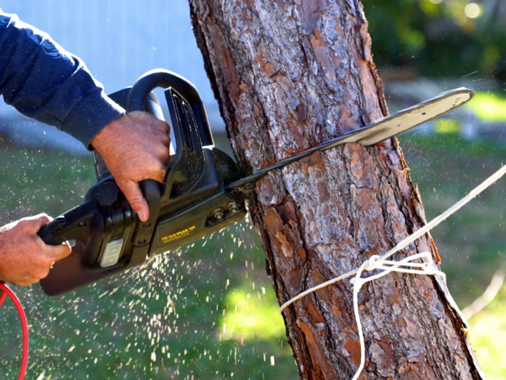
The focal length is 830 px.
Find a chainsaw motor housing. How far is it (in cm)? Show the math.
Location: (166, 201)
Edge pixels: (58, 295), (208, 124)
Size in the image = sqrt((208 - 58)^2 + (295 - 124)^2) = 227 px
Actual size: about 32.0 cm
Distance = focal length * actual size / size in the image = 830 * 32.0 / 227 = 117.0 cm
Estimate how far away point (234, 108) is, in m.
1.110
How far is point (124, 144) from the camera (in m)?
1.109
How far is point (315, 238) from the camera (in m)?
1.047
